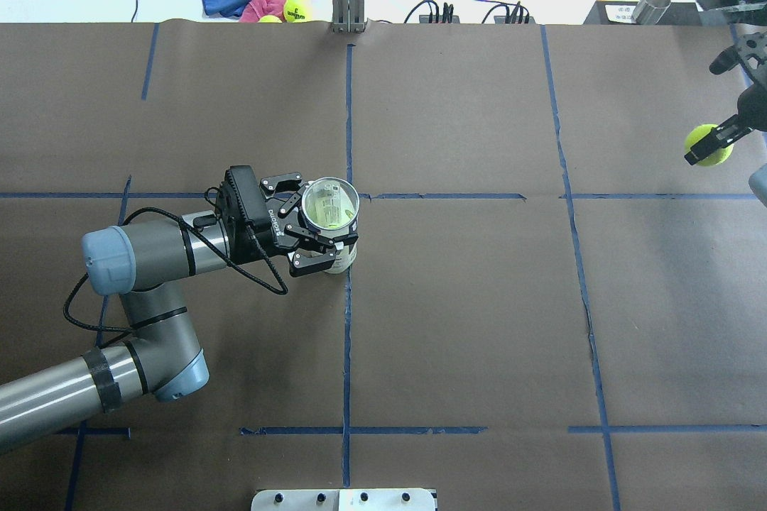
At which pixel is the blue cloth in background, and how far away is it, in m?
(211, 8), 1.180 m
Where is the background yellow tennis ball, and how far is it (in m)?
(293, 11), 1.121 m
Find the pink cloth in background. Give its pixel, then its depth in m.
(256, 9), 1.157 m
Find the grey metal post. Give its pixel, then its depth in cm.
(348, 15), 99.1 cm
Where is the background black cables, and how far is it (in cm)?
(518, 14), 112.5 cm
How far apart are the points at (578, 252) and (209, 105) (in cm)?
73.8
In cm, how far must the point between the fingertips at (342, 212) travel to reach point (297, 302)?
20.4
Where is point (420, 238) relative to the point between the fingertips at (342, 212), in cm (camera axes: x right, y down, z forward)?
12.9, 3.0, 16.7
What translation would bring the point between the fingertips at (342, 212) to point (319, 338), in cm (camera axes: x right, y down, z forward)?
-4.1, 19.5, 10.5
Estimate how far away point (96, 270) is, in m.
0.54
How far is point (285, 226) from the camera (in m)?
0.65
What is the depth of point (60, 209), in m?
0.89
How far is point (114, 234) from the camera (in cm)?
55.2
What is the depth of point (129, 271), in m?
0.55
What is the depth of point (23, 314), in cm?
81.6
